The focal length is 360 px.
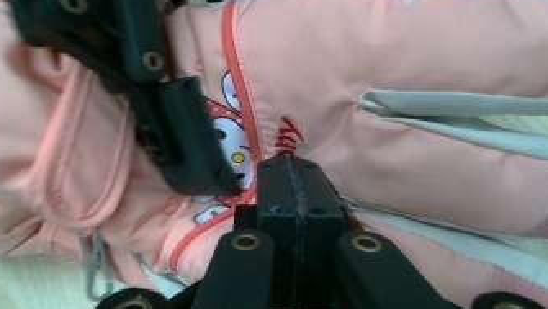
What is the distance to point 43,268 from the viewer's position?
138 millimetres

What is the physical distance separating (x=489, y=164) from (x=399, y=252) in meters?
0.042

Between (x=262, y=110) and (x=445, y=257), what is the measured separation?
0.070 meters

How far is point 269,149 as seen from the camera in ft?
0.374

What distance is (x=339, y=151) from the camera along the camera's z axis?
110mm

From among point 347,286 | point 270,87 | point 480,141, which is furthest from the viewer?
point 270,87

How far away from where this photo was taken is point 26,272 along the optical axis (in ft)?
0.452

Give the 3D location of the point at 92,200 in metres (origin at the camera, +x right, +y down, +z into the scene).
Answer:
(-0.048, 0.012, 0.090)

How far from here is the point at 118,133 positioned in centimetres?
9.6

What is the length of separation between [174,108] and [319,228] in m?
0.045

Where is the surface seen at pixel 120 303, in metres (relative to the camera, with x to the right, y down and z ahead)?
(-0.025, 0.024, 0.056)

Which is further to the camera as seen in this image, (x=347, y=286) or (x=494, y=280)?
(x=494, y=280)

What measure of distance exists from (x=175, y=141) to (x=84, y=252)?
64 mm

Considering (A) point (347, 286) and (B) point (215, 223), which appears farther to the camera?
(B) point (215, 223)

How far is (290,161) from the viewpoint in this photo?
4.22 inches

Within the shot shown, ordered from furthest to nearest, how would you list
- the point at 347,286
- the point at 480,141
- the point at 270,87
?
the point at 270,87 → the point at 480,141 → the point at 347,286

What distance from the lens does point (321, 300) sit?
0.264 feet

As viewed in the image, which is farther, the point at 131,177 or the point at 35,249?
the point at 35,249

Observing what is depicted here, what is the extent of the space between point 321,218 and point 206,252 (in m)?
0.044

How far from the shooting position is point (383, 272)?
6.3cm

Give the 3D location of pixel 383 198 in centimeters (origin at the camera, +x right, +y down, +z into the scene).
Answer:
(3.2, 1.3, 10.8)

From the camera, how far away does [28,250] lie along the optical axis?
13.6 cm
